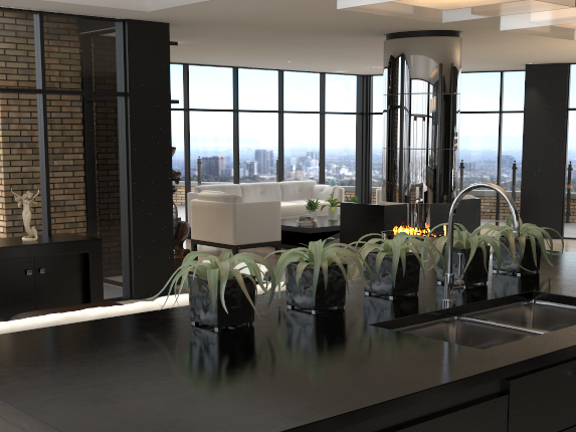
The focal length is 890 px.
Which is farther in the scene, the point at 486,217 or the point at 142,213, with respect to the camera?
the point at 486,217

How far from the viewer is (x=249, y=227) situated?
38.8 feet

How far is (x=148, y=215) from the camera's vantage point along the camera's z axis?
8.89 meters

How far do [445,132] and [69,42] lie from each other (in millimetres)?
3995

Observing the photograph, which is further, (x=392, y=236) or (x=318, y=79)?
(x=318, y=79)

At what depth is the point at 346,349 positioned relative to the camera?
2.36 meters

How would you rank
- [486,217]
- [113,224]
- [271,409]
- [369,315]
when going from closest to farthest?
[271,409], [369,315], [113,224], [486,217]

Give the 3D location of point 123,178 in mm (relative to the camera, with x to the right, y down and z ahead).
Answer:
(-1625, -368, 8788)

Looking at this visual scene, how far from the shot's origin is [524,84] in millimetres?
15364

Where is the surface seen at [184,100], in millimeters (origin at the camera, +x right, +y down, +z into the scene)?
(-1620, -1793, 14012)

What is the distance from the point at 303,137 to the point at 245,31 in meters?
6.14

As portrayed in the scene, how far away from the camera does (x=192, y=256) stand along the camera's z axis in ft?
9.04

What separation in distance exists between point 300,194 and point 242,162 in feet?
3.82

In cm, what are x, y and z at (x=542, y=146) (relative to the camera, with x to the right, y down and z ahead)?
(400, -109, 1404)

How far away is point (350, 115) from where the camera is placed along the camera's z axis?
16.5m

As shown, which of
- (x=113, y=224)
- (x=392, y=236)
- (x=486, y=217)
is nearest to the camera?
(x=113, y=224)

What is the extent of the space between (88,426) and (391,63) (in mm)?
8485

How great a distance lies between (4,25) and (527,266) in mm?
5809

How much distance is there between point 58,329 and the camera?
2.61 metres

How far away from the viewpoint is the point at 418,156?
31.7 ft

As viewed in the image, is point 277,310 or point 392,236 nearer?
point 277,310

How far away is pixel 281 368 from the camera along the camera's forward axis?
2.16 m

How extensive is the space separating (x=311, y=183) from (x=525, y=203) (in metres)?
3.63
